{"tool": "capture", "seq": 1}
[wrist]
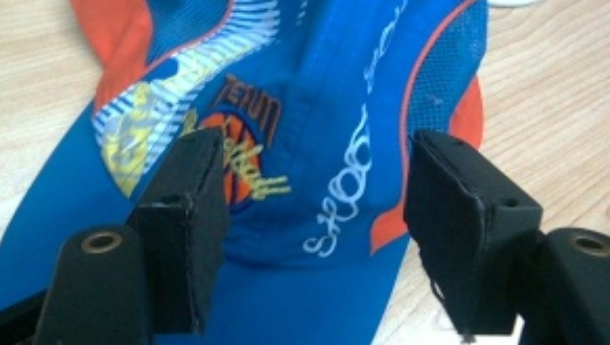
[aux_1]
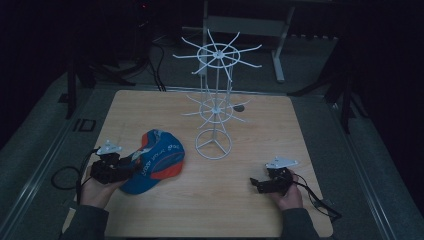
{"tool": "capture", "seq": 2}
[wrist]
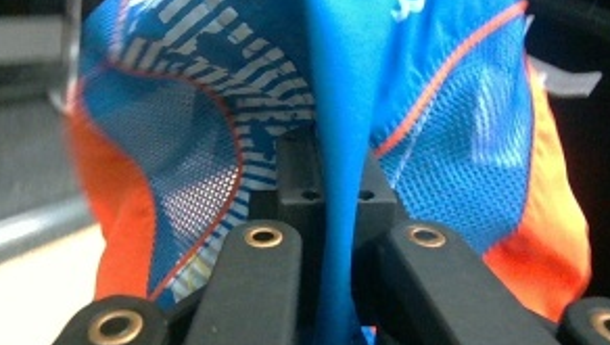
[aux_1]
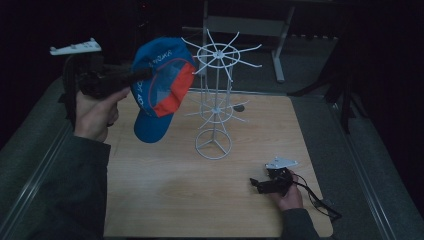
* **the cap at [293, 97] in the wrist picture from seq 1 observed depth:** 0.129 metres
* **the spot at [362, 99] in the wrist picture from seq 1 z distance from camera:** 0.139 metres
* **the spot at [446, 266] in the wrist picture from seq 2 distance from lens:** 0.070 metres
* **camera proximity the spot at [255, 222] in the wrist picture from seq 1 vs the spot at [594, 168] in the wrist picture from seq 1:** The spot at [255, 222] in the wrist picture from seq 1
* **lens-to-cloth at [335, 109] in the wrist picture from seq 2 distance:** 0.088 metres
